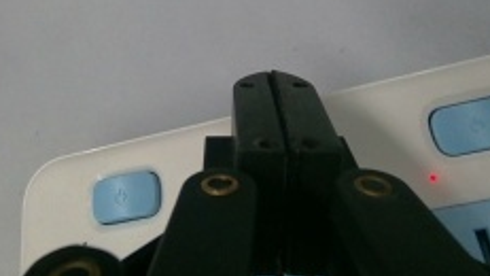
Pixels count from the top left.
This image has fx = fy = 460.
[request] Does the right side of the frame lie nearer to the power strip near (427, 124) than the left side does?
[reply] Yes.
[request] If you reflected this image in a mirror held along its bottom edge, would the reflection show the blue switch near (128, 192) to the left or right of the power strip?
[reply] Left.
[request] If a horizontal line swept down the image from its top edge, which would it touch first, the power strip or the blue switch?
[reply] The power strip.
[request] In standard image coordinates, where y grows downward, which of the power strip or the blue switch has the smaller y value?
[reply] The power strip.
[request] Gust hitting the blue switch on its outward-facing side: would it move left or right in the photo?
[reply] Right.
